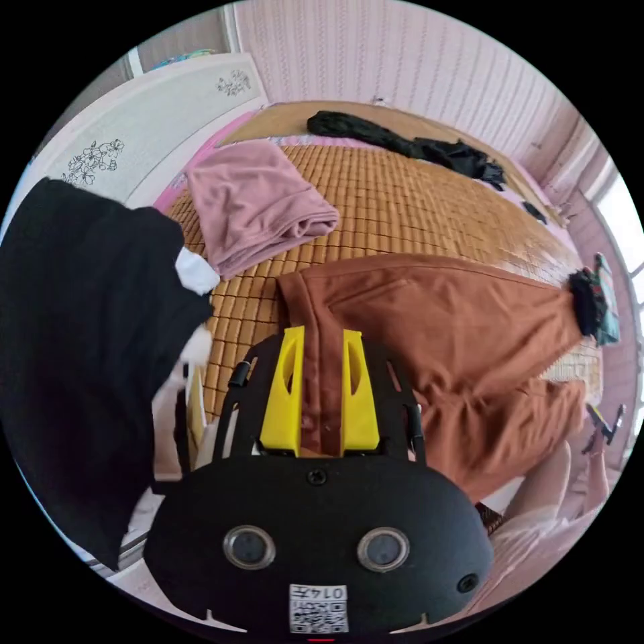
Which one's nearer, the surface at <414, 277> or the surface at <427, 372>?
Answer: The surface at <427, 372>
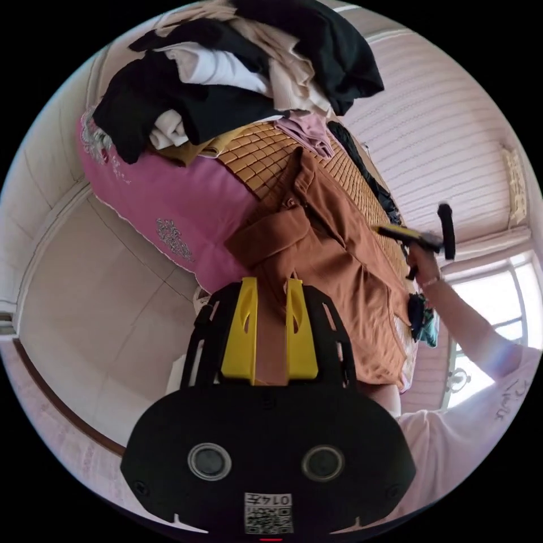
Which one's nearer, the surface at <171, 251> or the surface at <247, 173>?
Answer: The surface at <247, 173>
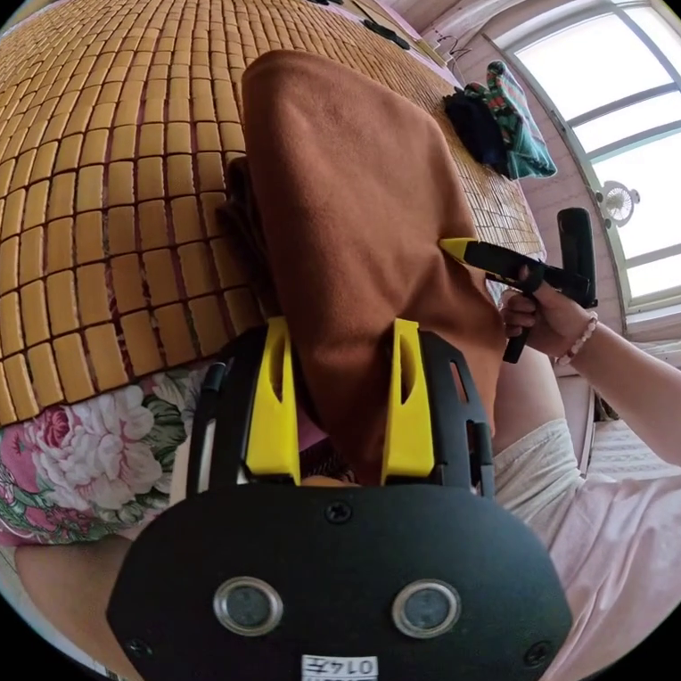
Which one's nearer, the surface at <250, 284> or the surface at <504, 389>?
Answer: The surface at <250, 284>
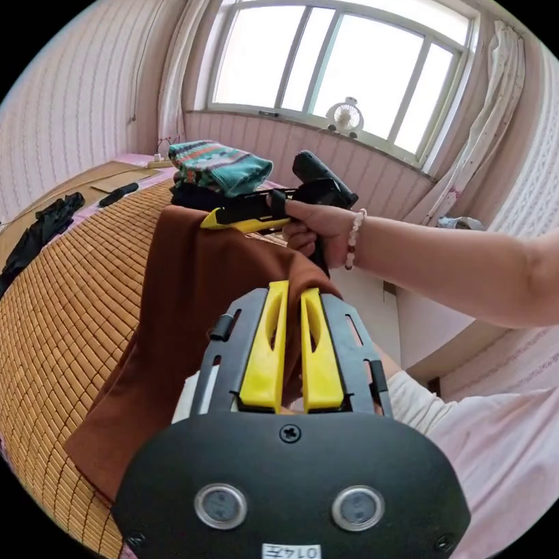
Which one's nearer, the surface at <153, 170> or the surface at <175, 151>?
Answer: The surface at <175, 151>
